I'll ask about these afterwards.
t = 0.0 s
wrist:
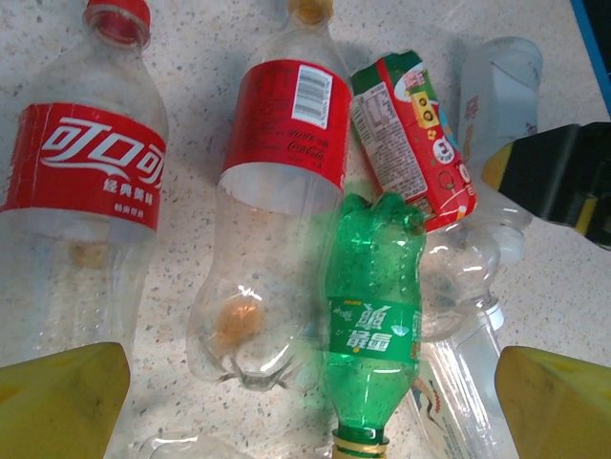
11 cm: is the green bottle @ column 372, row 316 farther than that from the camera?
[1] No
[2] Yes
2
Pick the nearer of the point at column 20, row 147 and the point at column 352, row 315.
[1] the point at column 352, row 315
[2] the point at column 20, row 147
2
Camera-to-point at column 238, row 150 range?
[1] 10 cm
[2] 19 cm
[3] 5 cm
2
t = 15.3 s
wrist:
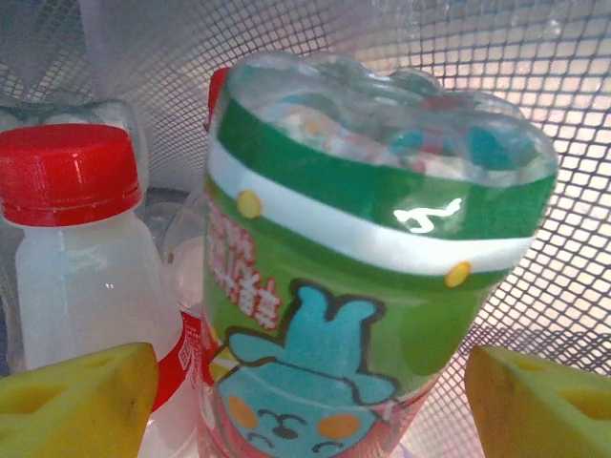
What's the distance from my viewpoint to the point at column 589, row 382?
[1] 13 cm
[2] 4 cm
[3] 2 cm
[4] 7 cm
4
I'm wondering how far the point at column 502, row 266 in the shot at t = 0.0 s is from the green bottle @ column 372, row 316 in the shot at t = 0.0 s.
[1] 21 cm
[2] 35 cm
1
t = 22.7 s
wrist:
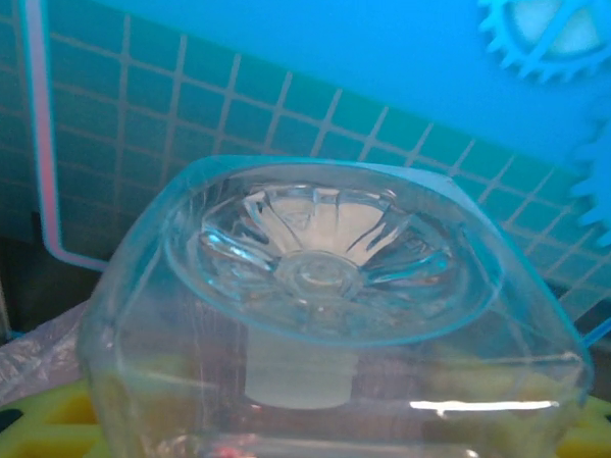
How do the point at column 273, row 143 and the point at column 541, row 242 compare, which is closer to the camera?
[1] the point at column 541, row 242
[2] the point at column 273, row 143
2
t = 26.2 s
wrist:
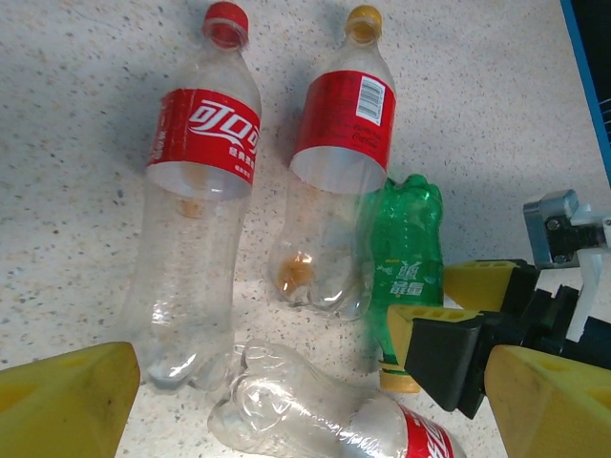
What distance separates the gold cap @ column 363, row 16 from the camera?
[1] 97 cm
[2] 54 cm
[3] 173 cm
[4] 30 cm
4
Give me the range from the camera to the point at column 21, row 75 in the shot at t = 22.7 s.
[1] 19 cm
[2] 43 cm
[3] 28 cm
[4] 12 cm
3
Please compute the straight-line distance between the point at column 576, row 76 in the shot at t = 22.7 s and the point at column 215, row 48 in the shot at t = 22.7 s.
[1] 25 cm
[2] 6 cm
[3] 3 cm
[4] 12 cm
1
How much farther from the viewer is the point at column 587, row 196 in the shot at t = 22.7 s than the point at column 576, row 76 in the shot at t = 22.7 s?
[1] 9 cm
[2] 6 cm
2
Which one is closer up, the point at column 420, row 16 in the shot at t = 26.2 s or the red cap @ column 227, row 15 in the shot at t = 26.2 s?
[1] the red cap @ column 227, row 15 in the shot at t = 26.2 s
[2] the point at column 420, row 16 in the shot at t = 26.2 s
1
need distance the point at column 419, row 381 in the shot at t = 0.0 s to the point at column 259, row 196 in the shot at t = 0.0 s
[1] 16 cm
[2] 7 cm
1
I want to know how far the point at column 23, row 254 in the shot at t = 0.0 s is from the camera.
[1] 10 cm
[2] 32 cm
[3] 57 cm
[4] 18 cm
4
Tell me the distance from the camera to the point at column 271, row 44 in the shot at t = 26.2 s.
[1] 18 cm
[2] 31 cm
2
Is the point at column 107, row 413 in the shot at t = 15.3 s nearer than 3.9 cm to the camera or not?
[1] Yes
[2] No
2
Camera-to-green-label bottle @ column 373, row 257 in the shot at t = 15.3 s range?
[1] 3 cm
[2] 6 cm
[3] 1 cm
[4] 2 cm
2
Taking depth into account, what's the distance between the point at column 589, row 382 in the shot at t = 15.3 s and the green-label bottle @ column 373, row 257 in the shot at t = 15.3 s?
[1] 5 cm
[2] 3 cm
1
